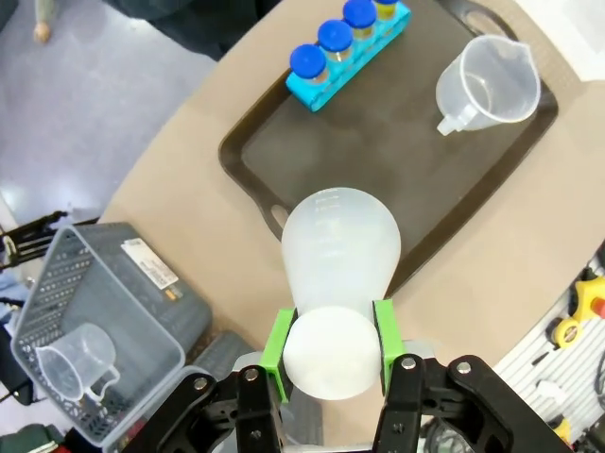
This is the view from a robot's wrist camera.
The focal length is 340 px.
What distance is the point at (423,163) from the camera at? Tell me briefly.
0.411 m.
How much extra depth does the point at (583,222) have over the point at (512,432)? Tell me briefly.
0.334 m behind.
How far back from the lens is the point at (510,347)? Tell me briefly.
About 0.443 m from the camera.
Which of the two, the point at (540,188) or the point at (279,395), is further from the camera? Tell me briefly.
The farther one is the point at (540,188).
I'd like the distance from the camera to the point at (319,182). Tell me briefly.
I'd estimate 0.429 m.
